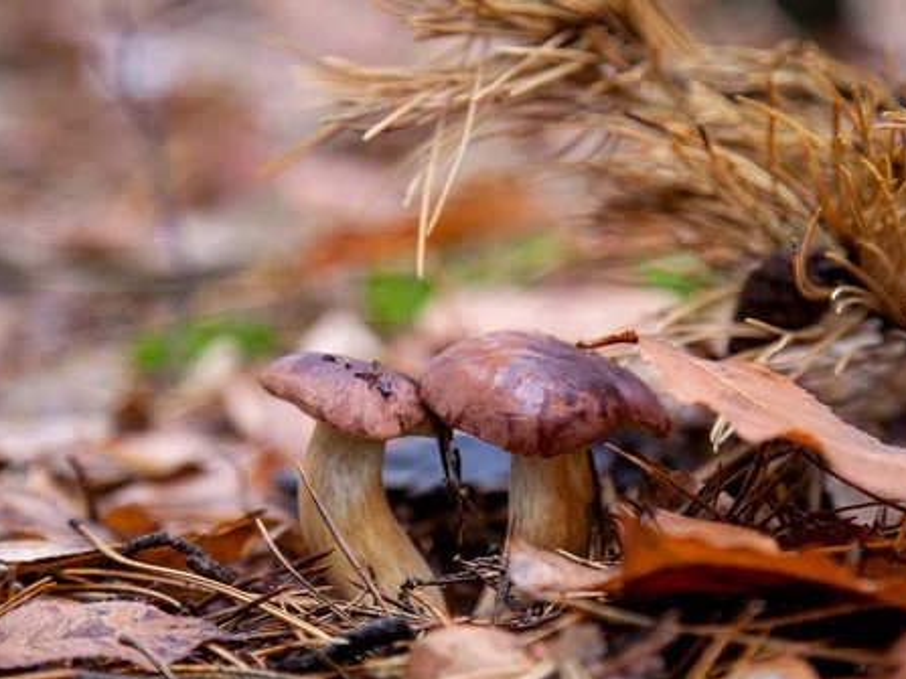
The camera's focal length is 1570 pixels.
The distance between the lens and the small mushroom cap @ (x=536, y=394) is thirty-one centimetres.
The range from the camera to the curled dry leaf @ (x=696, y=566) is twenty-seven centimetres.
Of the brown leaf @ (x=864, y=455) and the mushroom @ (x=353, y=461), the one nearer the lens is the brown leaf.
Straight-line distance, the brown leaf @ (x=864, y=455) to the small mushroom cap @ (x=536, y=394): seven centimetres.
